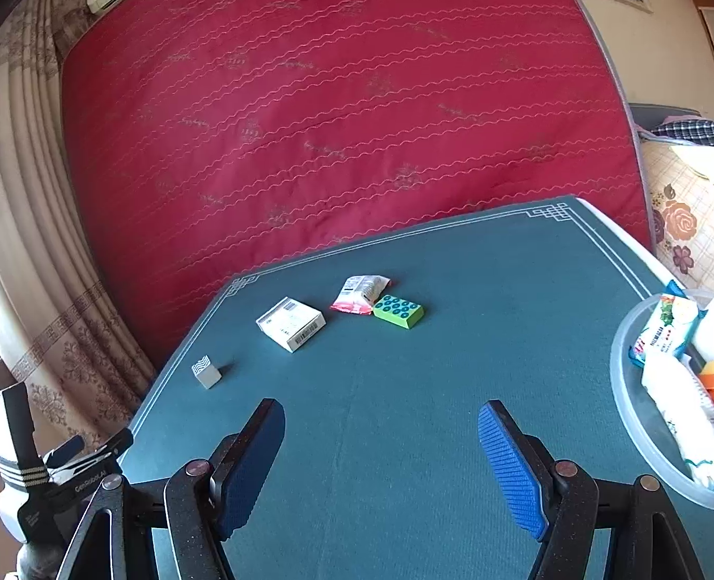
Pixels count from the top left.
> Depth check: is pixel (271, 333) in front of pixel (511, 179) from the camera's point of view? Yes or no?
Yes.
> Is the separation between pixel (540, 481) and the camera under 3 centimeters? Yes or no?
No.
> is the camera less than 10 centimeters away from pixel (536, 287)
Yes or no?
No.
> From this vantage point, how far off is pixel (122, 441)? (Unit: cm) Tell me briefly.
Around 21.7 centimeters.
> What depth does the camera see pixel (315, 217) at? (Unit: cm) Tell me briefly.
Looks like 74.9 centimeters.
